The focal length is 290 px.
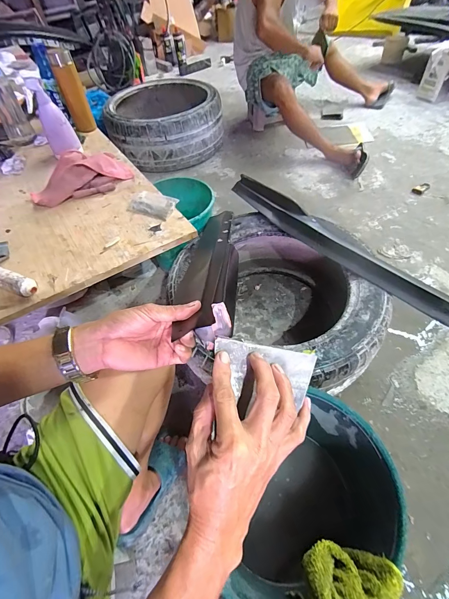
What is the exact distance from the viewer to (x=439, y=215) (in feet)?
3.99

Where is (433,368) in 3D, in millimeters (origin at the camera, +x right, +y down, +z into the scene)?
(602, 200, 816)

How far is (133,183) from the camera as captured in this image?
32.46 inches

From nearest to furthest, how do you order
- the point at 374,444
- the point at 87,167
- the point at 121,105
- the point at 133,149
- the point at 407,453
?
the point at 374,444 < the point at 407,453 < the point at 87,167 < the point at 133,149 < the point at 121,105

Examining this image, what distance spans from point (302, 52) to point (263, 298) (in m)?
1.27

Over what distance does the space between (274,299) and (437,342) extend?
0.51 m

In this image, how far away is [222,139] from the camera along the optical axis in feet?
5.57

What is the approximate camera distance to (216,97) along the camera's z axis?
156.0cm

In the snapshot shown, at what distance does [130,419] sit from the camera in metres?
0.48

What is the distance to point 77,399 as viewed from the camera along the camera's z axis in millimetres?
457

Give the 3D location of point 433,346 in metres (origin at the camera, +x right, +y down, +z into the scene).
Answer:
(0.628, 0.144, 0.856)

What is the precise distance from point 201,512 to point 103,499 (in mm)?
305

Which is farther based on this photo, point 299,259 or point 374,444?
point 299,259

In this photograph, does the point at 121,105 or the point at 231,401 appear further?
the point at 121,105

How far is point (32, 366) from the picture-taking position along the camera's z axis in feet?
1.03

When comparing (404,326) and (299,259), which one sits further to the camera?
(299,259)

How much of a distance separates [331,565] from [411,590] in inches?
14.20

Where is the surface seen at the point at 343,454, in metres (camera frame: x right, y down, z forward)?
(0.248, 0.325, 0.586)

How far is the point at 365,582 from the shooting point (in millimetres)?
342

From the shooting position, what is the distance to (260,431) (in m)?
0.24

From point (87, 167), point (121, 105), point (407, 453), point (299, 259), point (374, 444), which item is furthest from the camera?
point (121, 105)

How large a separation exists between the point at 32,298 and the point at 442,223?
4.702 feet

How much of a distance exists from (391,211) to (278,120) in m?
0.95
